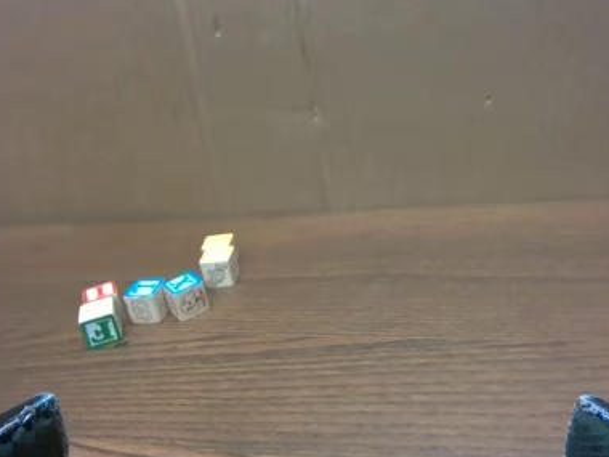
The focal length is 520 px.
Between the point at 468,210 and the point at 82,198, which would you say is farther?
the point at 82,198

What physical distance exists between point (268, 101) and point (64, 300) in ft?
1.030

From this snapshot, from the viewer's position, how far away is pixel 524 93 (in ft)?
1.760

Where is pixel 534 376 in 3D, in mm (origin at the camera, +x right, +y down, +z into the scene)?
(156, 100, 347)

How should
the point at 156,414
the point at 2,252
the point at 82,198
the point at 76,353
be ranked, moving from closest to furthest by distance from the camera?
the point at 156,414, the point at 76,353, the point at 2,252, the point at 82,198

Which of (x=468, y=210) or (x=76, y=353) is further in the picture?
(x=468, y=210)

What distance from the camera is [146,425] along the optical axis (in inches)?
14.31

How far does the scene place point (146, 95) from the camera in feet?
2.140

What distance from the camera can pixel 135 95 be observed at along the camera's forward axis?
0.657m

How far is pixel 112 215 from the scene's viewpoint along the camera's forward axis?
752mm

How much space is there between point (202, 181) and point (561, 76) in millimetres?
436

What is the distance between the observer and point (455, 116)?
564mm

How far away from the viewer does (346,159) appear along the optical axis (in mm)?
619

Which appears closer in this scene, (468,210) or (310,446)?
(310,446)

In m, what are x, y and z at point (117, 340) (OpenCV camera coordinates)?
(-0.165, 0.099, 0.461)

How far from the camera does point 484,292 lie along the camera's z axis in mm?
443

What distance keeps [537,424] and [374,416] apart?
10.0 cm

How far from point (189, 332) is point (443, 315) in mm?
218

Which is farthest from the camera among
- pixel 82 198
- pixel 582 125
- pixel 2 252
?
pixel 82 198

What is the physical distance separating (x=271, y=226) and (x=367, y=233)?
124mm

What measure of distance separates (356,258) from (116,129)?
37.4cm

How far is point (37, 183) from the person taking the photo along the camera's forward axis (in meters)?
0.766

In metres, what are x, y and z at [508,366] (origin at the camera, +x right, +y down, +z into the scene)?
(0.143, 0.096, 0.359)
